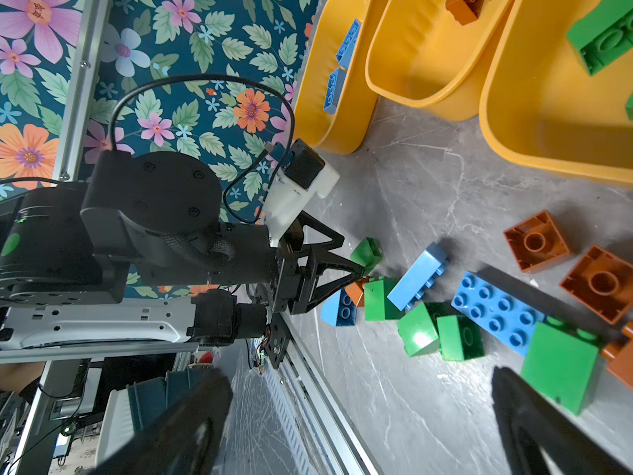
Moving the green lego at [621, 22] horizontally to reach the blue brick at [505, 315]: right or left?
a: left
b: right
Answer:
a
Can you say whether the green brick at [563, 352] must move left to come in line with the gripper, which is not moving?
a: No
b: Yes
Answer:
b
Does forward motion of 4 inches put the gripper's fingertips on the near side of the point level with the blue brick at [505, 315]?
a: No
b: Yes
Answer:
a
The green brick at [563, 352] doesn't move. Which direction in the frame, up or down, does the green lego at [621, 22] have to travel to reach it?
a: up
b: down
Answer:
b
Looking at this image, if the gripper moves 0.7 inches forward, will the fingertips travel beyond the green brick at [563, 352]?
a: Yes
b: No
Answer:
b
Starting at the green lego at [621, 22] in the picture, would you move down or up to reach the blue brick at [505, 315]?
a: down
b: up
Answer:
a
